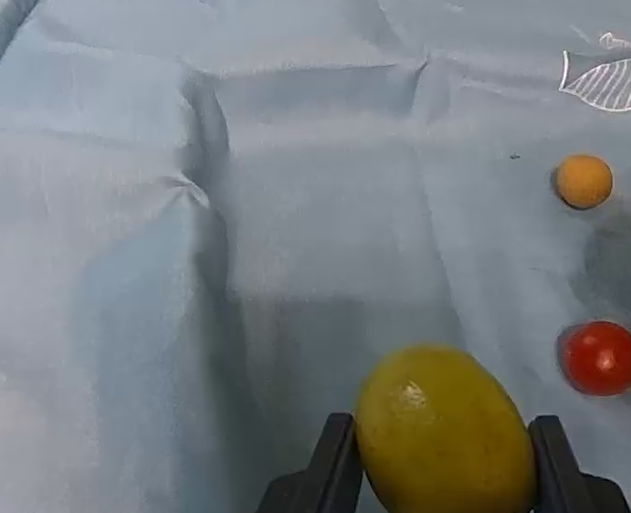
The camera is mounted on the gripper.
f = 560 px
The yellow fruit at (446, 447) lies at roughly 9.4 centimetres from the camera.
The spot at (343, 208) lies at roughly 23.3 centimetres from the camera.
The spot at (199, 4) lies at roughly 31.8 centimetres from the camera.
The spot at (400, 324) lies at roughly 20.1 centimetres from the camera.
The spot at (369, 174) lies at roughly 24.7 centimetres from the camera.
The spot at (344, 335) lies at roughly 19.7 centimetres from the camera.
